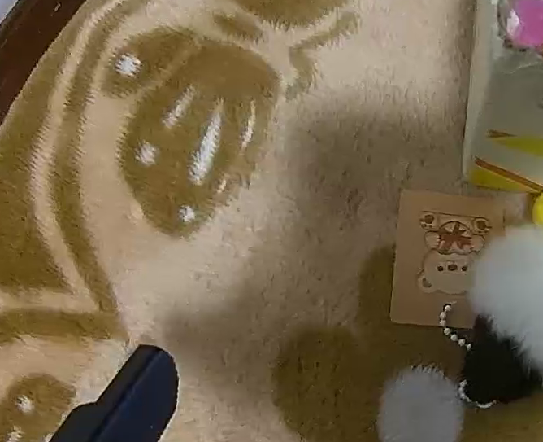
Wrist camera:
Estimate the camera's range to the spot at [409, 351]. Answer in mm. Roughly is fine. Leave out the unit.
171
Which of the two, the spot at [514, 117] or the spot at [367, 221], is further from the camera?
spot at [367, 221]
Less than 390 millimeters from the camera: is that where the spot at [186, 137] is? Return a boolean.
True
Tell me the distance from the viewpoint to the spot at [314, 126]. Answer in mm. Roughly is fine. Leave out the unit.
204
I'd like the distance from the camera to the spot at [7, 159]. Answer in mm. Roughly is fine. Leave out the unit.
268
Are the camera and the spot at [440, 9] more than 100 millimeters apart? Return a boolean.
True
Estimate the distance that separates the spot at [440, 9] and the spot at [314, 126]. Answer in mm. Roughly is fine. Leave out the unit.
77
